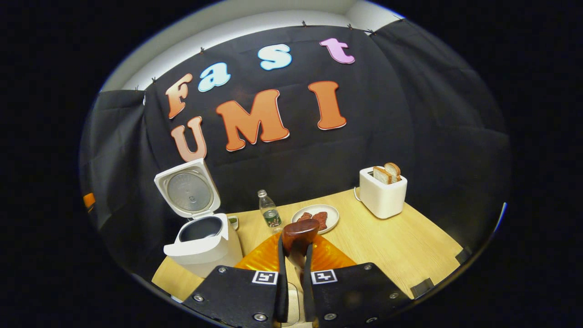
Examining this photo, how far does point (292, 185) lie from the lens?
793 mm

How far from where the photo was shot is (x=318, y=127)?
2.334 feet

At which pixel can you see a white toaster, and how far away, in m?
[381,196], 0.397 m

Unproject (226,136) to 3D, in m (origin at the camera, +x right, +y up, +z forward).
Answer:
(-0.368, 0.182, 0.719)

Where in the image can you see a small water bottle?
[271, 214]

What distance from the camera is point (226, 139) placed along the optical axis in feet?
2.37

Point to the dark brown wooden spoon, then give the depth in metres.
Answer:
(299, 231), 0.102 metres

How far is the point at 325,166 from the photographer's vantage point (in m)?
0.77

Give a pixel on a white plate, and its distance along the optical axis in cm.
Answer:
[335,214], 53.5 cm

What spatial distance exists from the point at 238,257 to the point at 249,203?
505 mm

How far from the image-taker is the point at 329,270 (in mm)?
64

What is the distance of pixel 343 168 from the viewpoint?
773 mm

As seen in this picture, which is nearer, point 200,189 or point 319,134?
point 200,189

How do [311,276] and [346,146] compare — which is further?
[346,146]

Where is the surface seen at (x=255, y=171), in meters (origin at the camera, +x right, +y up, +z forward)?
(-0.208, -0.030, 0.772)

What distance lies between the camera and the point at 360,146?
0.74 metres

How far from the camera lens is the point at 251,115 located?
688mm

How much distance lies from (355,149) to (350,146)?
4.1 cm

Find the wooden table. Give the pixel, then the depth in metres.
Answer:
[387, 246], 0.297 metres

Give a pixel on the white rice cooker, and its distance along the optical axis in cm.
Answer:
[205,248], 25.1 cm

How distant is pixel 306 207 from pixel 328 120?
0.49m

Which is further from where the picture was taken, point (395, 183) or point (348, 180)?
point (348, 180)

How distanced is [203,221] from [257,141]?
501mm
